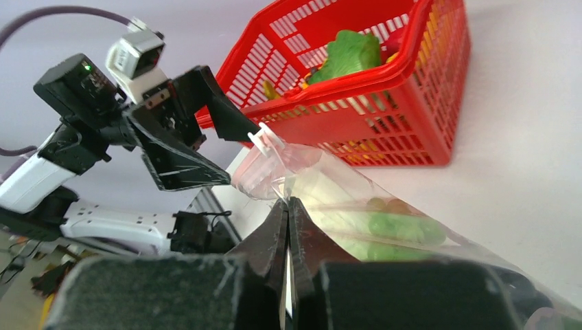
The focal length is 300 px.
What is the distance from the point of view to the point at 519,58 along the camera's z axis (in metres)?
0.460

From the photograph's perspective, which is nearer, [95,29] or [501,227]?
[501,227]

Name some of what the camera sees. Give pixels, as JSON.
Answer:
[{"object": "small white slider", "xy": [259, 141]}]

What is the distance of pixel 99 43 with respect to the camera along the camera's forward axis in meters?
0.706

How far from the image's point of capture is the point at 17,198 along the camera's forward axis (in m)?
0.477

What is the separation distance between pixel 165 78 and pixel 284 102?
146 millimetres

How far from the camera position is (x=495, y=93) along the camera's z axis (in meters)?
0.454

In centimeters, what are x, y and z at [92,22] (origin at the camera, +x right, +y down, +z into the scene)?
(-46.3, -33.8, 68.3)

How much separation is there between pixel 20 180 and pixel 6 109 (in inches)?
16.16

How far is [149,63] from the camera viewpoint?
0.319m

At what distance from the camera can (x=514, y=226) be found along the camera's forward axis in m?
0.353

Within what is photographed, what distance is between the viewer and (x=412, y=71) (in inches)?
11.15

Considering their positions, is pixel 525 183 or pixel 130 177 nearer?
pixel 525 183

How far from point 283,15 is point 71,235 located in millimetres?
616

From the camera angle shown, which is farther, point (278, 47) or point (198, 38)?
point (198, 38)

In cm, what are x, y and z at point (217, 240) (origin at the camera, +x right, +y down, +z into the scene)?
(-17.5, 17.2, 70.4)

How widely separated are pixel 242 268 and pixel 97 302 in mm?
15

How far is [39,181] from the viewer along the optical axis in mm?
446
